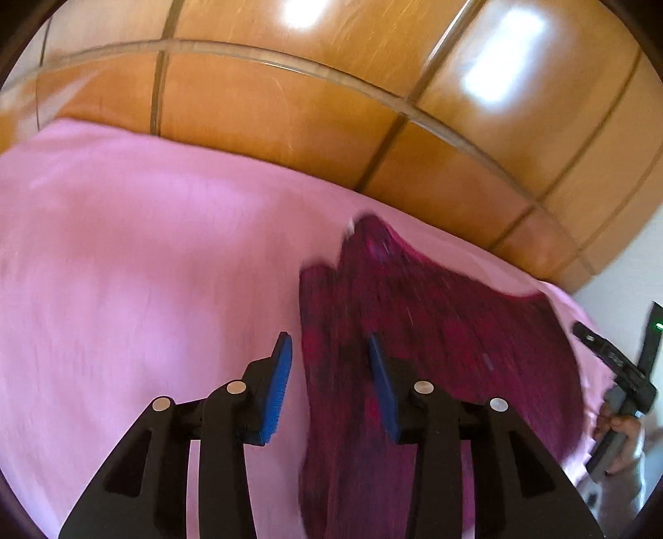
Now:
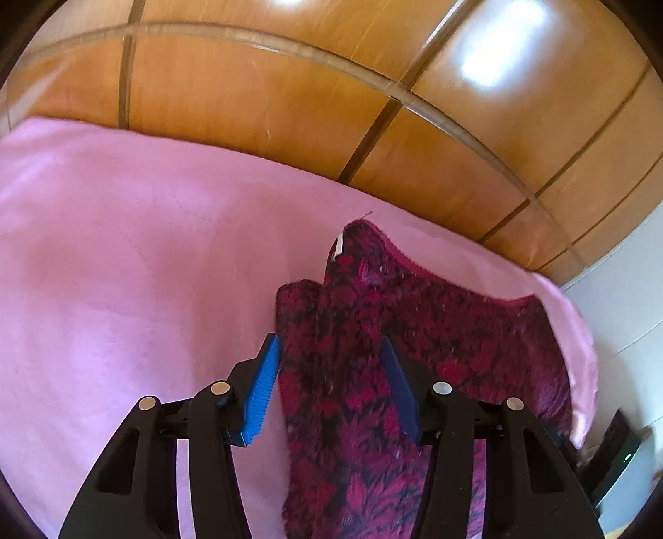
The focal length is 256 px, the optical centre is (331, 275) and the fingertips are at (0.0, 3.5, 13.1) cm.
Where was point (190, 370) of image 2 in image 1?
[218, 357]
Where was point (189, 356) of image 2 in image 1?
[219, 342]
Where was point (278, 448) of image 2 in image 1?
[301, 440]
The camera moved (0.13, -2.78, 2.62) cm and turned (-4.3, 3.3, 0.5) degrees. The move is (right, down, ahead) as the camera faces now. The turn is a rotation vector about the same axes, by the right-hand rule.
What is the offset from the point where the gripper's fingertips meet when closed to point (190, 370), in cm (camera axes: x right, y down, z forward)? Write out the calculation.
Match in image 1: (218, 357)
Lens distortion: too large to triangulate
Estimated depth ≈ 14.0 cm
Right of the camera ≈ -9.2 cm
Down from the camera ≈ 6.2 cm
Offset = (right, down, depth) − fingertips = (-9.2, 6.2, 14.0) − (0.0, 3.5, 13.1) = (-9.2, 2.7, 0.9) cm
Is that point where the fingertips would close? no
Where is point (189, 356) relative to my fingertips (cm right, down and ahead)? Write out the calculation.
Match in image 1: (219, 342)
Lens distortion: too large to triangulate
Estimated depth ≈ 14.5 cm
Right of the camera ≈ -9.4 cm
Down from the camera ≈ 5.3 cm
Offset = (right, down, depth) − fingertips = (-9.4, 5.3, 14.5) − (0.0, 3.5, 13.1) = (-9.4, 1.8, 1.4) cm
Is that point where the fingertips would close? no
